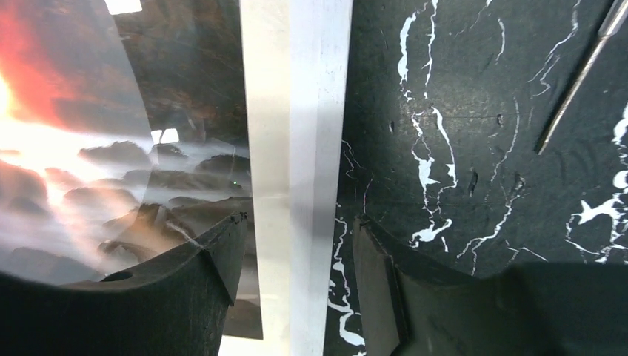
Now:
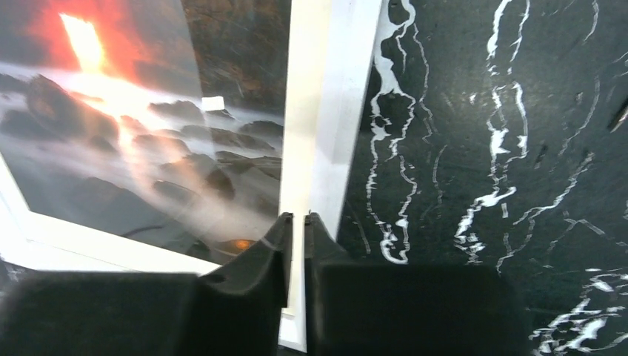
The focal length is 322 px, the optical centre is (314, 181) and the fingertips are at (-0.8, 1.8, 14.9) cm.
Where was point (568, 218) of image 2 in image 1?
[509, 247]
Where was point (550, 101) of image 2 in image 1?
[472, 125]
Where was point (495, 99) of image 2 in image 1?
[415, 126]
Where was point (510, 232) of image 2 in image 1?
[455, 266]
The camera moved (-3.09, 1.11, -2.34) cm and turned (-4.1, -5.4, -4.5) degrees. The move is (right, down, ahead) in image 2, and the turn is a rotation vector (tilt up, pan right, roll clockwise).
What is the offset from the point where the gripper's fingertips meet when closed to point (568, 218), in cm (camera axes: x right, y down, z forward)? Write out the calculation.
Same point in image 1: (509, 247)
Lens distortion: small
Corrected for the turn = (509, 247) rotated by (4.1, 5.4, 4.5) degrees = (545, 244)
Disparity in y = 244 - 218 = 26 px
Pixels from centre = 244 - 181 = 63 px
Depth = (focal length * move down - pixels from centre * move ahead) / disparity = (322 * 1.11 - 63 * (-2.34)) / 26 = (357.42 - (-147.42)) / 26 = 504.84 / 26 = 19.4 cm
Right of the camera ≈ 15.5 cm
Down from the camera ≈ 2.3 cm
From the fingertips = (right, down, depth) - fingertips = (15.5, 2.3, 19.4) - (-0.8, 1.8, 14.9) = (16.3, 0.5, 4.5) cm
Between the fingers? no
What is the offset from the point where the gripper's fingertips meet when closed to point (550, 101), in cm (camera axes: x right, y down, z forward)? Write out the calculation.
Same point in image 1: (472, 125)
Lens distortion: small, but the shift is too small to rely on once the turn is undone
Depth ≈ 16.1 cm
Right of the camera ≈ 12.0 cm
Down from the camera ≈ -4.1 cm
From the fingertips = (right, down, depth) - fingertips = (12.0, -4.1, 16.1) - (-0.8, 1.8, 14.9) = (12.8, -5.9, 1.2) cm
Between the fingers? no
